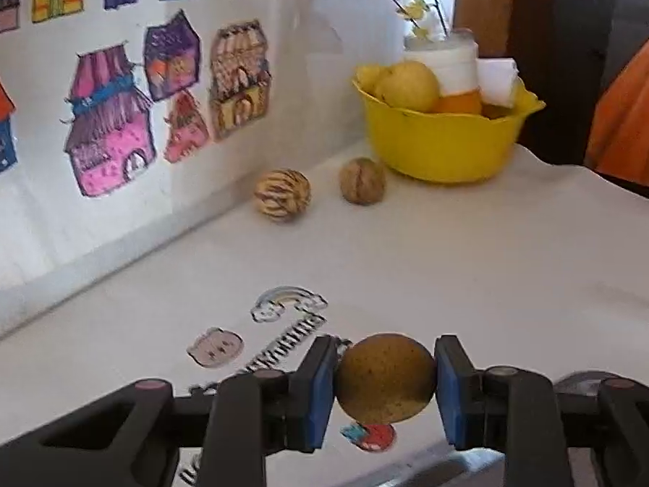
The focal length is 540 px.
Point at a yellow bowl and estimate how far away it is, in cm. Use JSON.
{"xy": [433, 147], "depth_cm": 54.7}
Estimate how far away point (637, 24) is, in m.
0.743
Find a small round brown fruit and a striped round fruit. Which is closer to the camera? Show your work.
Small round brown fruit: pixel (361, 180), depth: about 53.8 cm
Striped round fruit: pixel (284, 190), depth: about 48.7 cm
Compare the depths: 48.7 < 53.8
Answer: striped round fruit
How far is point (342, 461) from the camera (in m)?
0.288
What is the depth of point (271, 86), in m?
0.510
